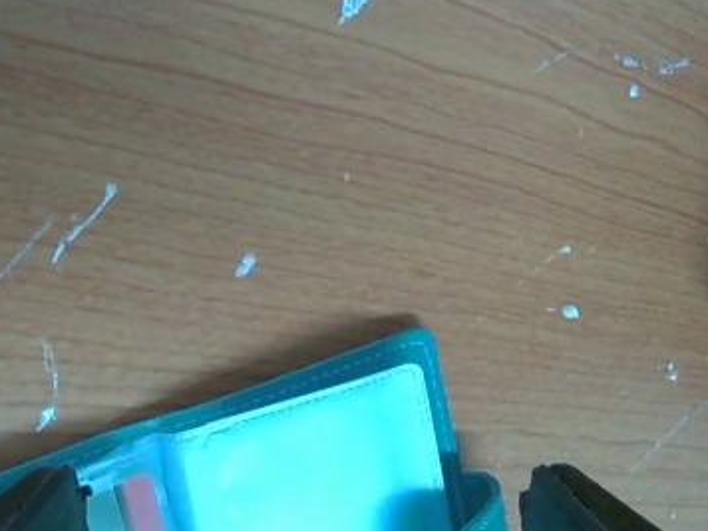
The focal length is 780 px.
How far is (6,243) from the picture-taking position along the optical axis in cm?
15.1

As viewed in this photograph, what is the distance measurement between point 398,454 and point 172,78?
3.92 inches

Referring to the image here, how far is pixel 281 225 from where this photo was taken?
18.3 cm

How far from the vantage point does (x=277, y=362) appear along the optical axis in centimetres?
18.3

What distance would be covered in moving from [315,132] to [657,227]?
0.123m

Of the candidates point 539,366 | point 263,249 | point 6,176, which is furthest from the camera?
point 539,366

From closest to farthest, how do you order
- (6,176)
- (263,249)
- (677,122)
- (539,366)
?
1. (6,176)
2. (263,249)
3. (539,366)
4. (677,122)

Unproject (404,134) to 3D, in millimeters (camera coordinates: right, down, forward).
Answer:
(13, -34, 200)

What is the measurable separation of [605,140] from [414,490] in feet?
0.393

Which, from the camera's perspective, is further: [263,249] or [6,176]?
[263,249]

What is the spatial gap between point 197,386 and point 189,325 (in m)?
0.014

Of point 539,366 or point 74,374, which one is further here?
point 539,366

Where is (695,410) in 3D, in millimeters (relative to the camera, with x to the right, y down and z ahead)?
(110, 47, 262)

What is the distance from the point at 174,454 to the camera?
16.1cm

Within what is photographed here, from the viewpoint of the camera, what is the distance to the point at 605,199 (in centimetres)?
23.8

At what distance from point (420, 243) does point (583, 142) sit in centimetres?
6.5

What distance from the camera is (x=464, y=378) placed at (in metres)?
0.213

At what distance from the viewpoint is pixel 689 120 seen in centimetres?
25.6

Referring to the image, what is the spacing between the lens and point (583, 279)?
9.21 inches

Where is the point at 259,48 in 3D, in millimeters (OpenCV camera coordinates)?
(-22, -50, 178)

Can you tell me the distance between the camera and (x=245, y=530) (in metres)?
0.168

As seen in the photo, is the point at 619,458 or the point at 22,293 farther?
the point at 619,458

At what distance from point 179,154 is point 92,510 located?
10.3 cm
